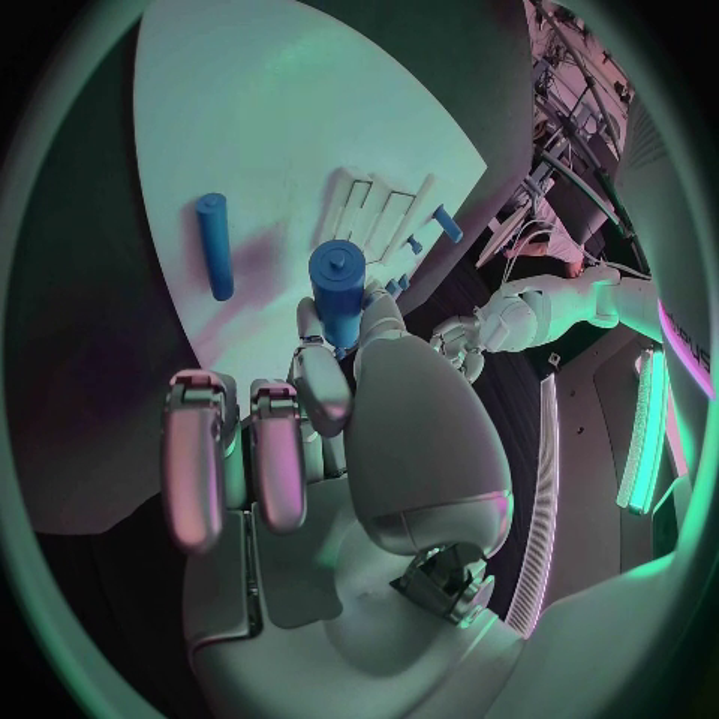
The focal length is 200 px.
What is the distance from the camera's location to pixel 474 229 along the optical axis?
474 millimetres

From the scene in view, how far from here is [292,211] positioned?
113 millimetres

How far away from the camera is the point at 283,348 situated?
0.244 meters

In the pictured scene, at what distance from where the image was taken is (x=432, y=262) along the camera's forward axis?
444mm

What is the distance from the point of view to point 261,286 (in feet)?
0.469

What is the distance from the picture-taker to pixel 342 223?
13.7 cm

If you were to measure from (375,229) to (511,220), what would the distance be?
66.89 inches

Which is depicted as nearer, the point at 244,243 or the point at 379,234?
the point at 244,243

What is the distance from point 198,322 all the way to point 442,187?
0.904 ft

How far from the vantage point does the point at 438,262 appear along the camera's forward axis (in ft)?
1.573

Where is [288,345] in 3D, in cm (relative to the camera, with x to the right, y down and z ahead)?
(-8.3, -1.3, 24.6)

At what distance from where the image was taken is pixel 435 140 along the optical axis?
5.20 inches

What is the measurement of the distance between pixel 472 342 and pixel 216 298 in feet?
1.320

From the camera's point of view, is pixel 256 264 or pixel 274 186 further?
pixel 256 264

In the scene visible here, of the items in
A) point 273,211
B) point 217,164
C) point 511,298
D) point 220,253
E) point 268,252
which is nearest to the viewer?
point 217,164

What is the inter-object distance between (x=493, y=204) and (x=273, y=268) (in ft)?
1.920

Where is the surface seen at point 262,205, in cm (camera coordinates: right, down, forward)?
(-5.2, -6.9, 9.5)

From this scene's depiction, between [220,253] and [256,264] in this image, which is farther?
[256,264]

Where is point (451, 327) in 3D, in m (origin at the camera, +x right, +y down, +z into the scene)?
(0.194, -0.049, 0.372)

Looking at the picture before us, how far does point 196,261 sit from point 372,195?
12.1 cm

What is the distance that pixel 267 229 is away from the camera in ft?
0.361

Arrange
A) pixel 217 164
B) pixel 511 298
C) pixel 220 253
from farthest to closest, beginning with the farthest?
1. pixel 511 298
2. pixel 220 253
3. pixel 217 164

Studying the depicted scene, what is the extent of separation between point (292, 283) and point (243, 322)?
0.166ft
